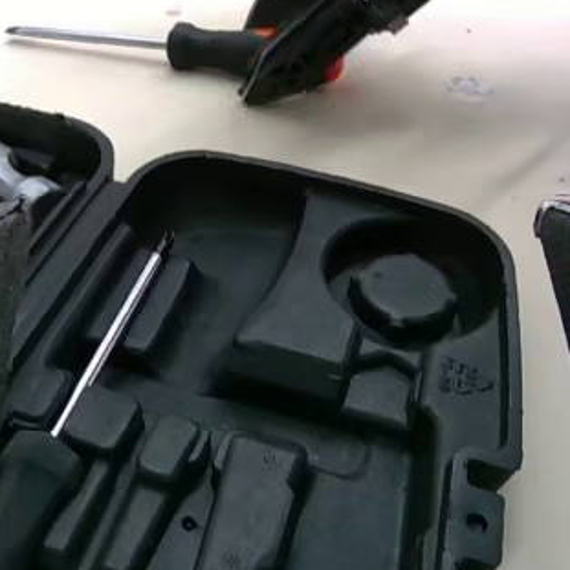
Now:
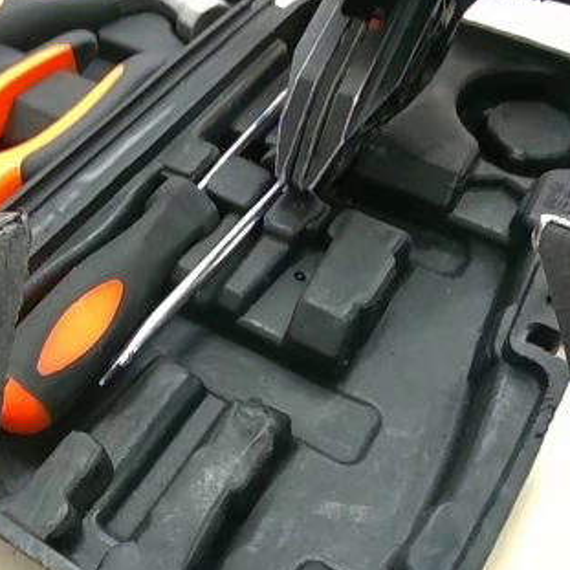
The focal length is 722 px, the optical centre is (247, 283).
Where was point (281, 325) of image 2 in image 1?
out of view
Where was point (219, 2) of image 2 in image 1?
[52, 186]
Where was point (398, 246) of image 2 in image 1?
[293, 473]
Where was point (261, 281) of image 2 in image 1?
[145, 547]
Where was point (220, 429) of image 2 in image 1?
out of view
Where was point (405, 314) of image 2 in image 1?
[314, 545]
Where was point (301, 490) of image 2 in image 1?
out of view
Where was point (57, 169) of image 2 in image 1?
out of view
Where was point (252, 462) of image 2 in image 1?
out of view
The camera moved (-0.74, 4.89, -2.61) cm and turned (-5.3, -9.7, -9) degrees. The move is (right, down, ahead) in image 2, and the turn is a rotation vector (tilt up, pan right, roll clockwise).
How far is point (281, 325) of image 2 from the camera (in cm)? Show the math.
Match in image 1: out of view, so can't triangulate
Depth by eye: about 21.4 cm
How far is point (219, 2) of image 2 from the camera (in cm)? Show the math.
Match in image 1: (52, 186)
Lens distortion: small
Without the rotation = (52, 186) rotated by (5.3, 9.7, 9) degrees = (198, 101)
Shift in y = 101 - 2 = 99 px
Pixels from centre = 101 - 283 = -182 px
Depth = (focal length * move down - pixels from centre * move ahead) / shift = (722 * 4.89 - (-182) * (-2.61)) / 99 = (3530.58 - 475.02) / 99 = 3055.56 / 99 = 30.9 cm
